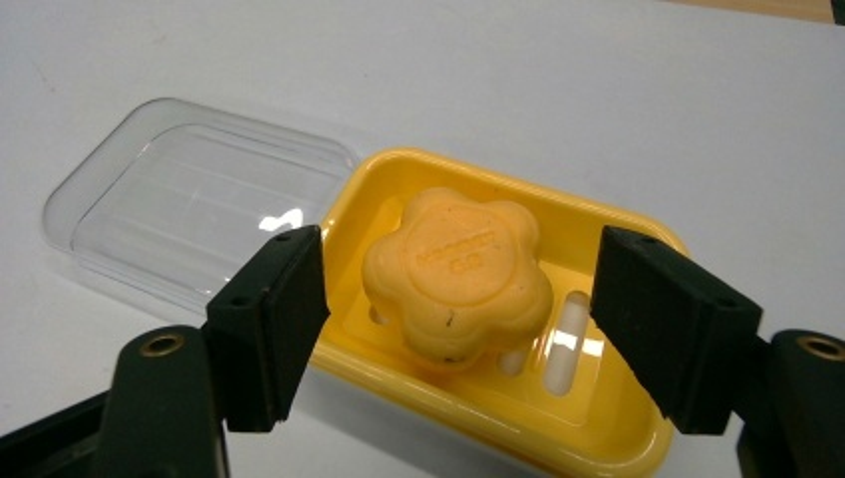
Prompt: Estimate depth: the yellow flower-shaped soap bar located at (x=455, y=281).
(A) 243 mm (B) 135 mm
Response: B

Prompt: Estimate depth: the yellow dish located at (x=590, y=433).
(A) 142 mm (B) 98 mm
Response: A

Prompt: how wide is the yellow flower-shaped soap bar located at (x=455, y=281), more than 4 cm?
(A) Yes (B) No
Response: A

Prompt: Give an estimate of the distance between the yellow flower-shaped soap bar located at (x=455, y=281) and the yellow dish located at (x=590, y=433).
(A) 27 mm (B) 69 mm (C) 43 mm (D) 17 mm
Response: B

